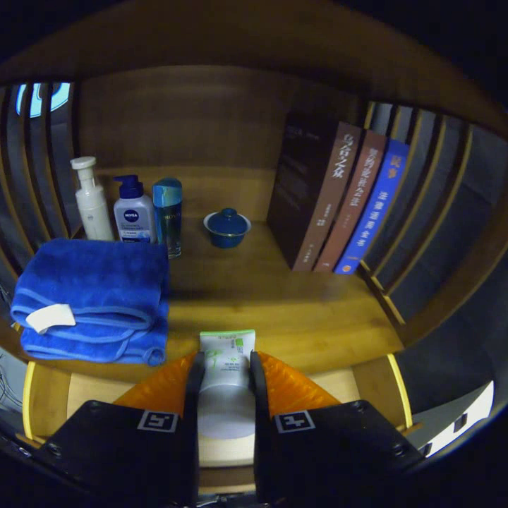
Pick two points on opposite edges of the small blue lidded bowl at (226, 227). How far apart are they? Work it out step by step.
True size ≈ 7.2 cm
Edges: (208, 236), (249, 220)
Apparent size = √((249 − 208)² + (236 − 220)²) = 44 px
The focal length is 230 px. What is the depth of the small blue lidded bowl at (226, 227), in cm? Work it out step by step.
Depth = focal length × true size / apparent size = 230 × 7.2 / 44 = 37.6 cm
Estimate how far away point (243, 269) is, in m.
0.355
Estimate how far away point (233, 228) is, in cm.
35.3
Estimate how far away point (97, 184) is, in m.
0.268
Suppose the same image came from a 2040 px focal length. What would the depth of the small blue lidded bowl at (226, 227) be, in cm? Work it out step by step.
Depth = focal length × true size / apparent size = 2040 × 7.2 / 44 = 333.8 cm
